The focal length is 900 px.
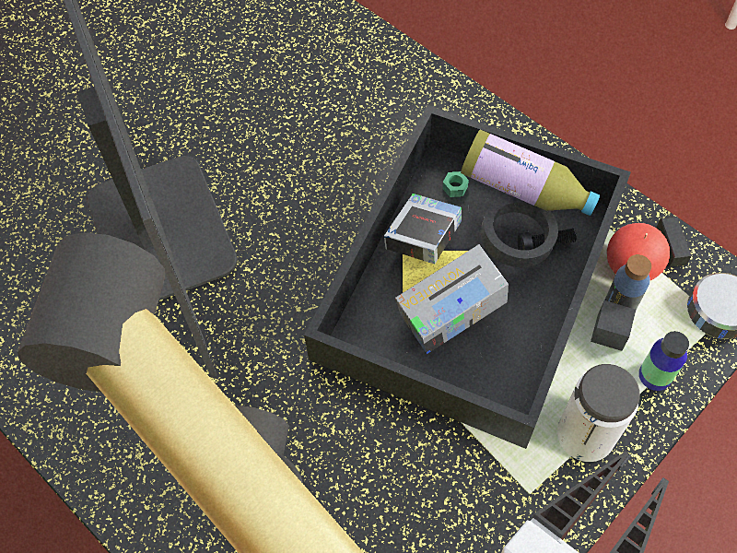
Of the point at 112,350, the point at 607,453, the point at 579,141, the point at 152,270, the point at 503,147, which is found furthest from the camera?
the point at 579,141

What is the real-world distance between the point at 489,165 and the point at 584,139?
3.624 ft

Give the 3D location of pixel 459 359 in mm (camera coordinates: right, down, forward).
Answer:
(118, 109, 1172)

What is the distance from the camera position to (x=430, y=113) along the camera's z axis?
1284 millimetres

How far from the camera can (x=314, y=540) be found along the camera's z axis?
612 millimetres

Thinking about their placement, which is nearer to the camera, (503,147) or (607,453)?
(607,453)

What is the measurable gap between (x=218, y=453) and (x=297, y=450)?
0.508 meters

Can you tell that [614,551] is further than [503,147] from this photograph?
No

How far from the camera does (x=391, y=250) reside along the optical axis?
1215mm

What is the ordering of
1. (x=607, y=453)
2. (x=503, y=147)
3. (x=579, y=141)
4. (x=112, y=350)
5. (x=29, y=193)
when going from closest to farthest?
(x=112, y=350)
(x=607, y=453)
(x=503, y=147)
(x=29, y=193)
(x=579, y=141)

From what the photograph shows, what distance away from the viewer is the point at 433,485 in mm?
1097

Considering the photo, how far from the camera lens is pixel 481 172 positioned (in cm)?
119.5

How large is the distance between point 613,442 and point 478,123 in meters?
0.485

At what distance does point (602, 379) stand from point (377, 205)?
0.386 m

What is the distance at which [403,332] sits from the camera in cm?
119.4

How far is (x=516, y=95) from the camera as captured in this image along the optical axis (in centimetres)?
228.3

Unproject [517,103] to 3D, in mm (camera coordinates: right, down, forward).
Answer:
(375, -436, 2269)

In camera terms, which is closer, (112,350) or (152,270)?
(112,350)

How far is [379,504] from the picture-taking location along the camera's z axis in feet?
3.565

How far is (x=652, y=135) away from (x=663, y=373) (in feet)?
4.096

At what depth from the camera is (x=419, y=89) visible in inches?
55.40

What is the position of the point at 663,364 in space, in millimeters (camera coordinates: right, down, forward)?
(357, 106, 1088)

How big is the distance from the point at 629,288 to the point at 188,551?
2.055 ft
